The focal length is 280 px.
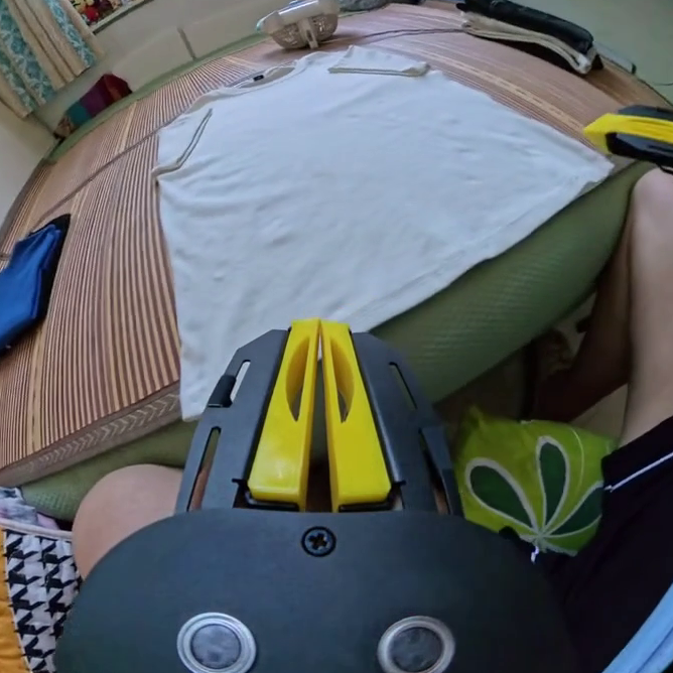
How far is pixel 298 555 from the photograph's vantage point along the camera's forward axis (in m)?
0.046

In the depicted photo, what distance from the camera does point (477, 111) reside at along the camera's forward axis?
0.395 m

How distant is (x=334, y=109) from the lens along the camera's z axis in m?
0.450

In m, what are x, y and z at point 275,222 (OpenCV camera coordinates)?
(-0.079, -0.152, 0.353)

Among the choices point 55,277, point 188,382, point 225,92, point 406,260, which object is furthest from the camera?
point 225,92

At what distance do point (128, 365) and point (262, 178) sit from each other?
336 mm

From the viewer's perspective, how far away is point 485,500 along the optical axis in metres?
0.354

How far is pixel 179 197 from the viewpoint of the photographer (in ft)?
1.304

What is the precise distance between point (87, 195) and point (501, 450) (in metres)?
1.149

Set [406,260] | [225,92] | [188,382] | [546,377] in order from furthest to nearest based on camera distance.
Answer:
[546,377] > [225,92] > [406,260] > [188,382]

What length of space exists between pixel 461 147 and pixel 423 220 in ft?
0.597

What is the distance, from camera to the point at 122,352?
0.321 meters

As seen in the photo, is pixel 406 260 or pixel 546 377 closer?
pixel 406 260

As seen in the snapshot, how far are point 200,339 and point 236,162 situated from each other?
0.325 meters

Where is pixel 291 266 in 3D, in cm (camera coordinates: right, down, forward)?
(-5.2, -8.3, 32.6)

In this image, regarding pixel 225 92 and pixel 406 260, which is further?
pixel 225 92

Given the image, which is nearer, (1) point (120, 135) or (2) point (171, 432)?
(2) point (171, 432)

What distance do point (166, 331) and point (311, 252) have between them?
0.210 m

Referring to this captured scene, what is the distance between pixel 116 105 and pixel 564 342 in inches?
102.47

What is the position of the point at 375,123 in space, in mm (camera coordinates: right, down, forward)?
(76, -373, 417)

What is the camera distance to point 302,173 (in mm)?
384

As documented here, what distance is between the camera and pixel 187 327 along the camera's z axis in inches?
12.08

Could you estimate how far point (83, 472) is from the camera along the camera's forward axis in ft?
0.863
